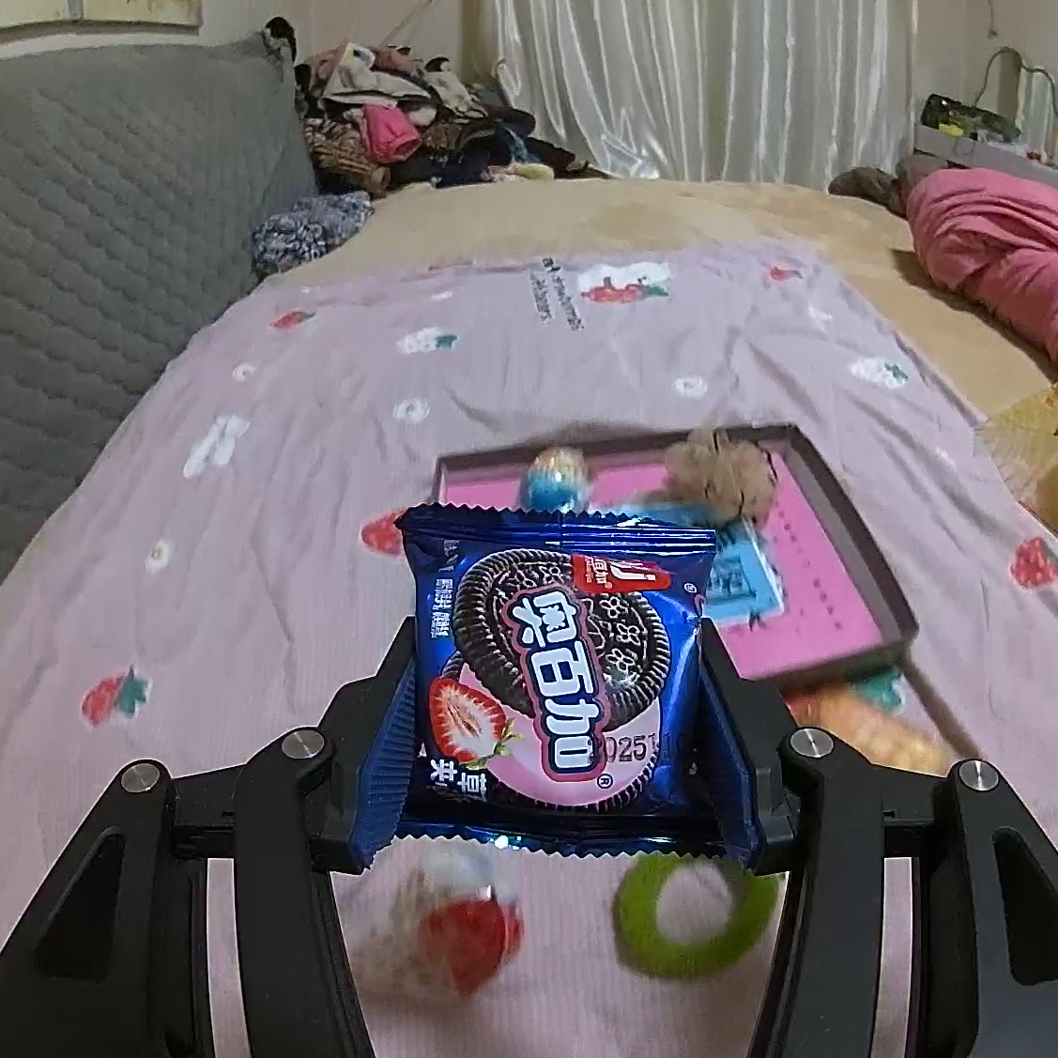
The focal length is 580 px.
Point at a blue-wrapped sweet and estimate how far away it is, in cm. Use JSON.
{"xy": [559, 482], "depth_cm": 40.6}
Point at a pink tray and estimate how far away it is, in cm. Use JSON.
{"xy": [846, 580], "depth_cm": 37.5}
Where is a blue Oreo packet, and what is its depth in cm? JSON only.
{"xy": [555, 646], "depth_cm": 10.1}
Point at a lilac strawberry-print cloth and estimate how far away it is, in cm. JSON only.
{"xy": [198, 571], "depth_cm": 39.3}
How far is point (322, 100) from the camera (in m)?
1.43
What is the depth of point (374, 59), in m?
1.51
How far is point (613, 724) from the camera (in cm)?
9.2
